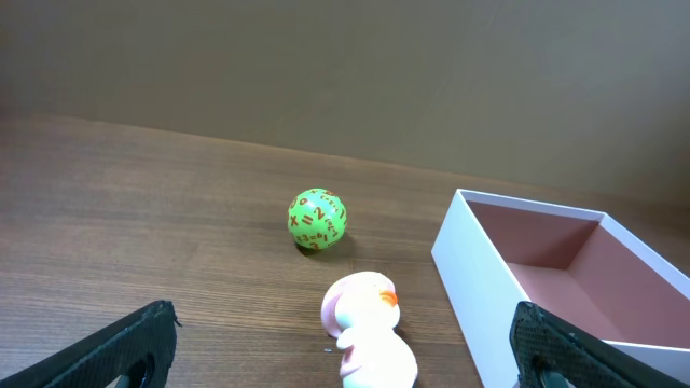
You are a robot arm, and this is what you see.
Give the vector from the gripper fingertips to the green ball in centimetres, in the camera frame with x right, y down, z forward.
(-2.7, -0.9, 25.7)
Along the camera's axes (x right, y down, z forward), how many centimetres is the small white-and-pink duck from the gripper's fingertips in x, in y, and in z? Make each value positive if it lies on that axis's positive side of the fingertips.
(1.6, 6.5, 15.9)
